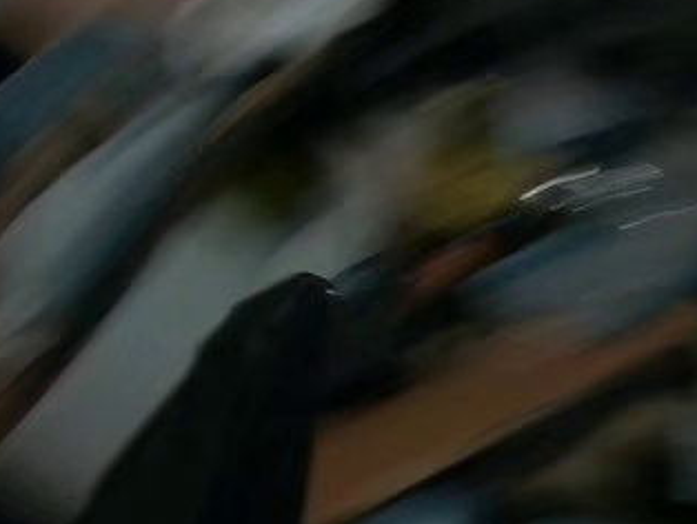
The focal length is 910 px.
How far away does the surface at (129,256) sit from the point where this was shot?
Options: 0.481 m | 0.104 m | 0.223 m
0.223 m
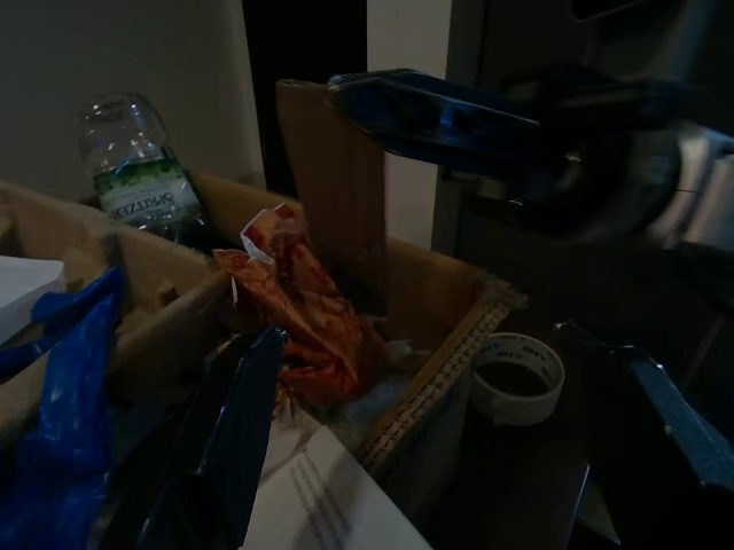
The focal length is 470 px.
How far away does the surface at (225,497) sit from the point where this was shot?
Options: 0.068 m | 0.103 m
0.068 m
